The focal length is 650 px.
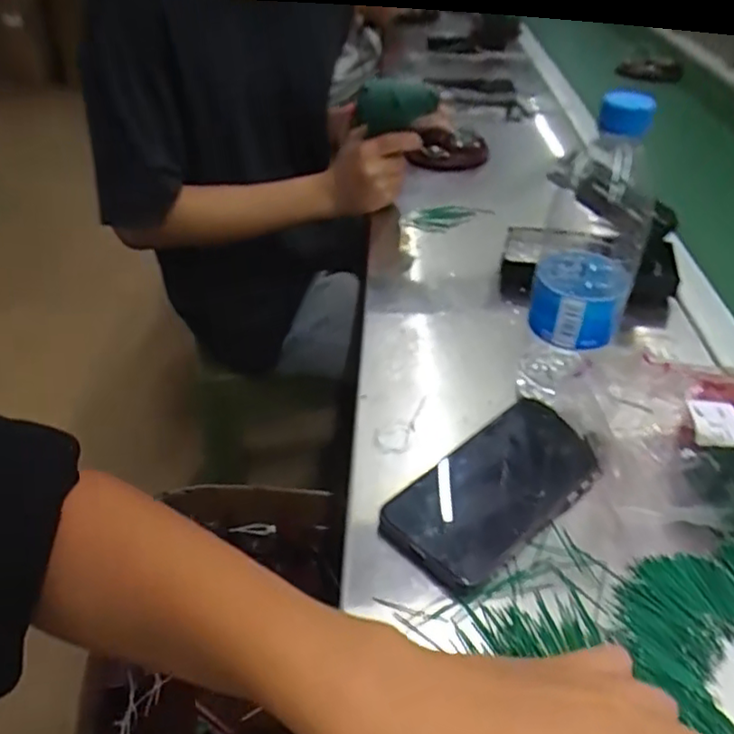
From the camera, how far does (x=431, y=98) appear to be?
26.47 inches

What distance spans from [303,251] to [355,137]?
152 millimetres

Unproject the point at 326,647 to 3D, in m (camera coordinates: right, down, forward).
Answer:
(-0.017, 0.116, 0.268)

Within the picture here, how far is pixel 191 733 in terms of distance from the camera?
69.1 cm

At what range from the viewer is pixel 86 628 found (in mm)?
346

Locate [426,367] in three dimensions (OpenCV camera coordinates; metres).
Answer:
(0.048, 0.000, 0.520)

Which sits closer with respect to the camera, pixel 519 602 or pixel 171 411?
pixel 519 602

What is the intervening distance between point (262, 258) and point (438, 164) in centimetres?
26.6

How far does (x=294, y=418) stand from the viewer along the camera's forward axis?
1505 mm

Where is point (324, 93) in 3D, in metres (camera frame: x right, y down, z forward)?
(-0.055, -0.349, 0.827)

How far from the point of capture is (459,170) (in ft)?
2.843

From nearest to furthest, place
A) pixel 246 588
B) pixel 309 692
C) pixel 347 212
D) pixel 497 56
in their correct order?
1. pixel 309 692
2. pixel 246 588
3. pixel 347 212
4. pixel 497 56

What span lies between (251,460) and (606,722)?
1.374 metres

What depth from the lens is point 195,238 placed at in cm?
78.7

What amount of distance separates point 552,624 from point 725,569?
0.113 meters

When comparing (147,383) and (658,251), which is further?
(147,383)

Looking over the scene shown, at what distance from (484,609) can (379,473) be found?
0.415 feet

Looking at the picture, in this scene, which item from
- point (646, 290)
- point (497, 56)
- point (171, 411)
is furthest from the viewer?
point (171, 411)

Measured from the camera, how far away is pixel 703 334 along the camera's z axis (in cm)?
57.5

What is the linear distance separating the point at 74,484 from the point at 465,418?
0.269m

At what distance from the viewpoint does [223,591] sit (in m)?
0.298

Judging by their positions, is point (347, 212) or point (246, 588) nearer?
point (246, 588)

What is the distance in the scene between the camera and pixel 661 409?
478mm
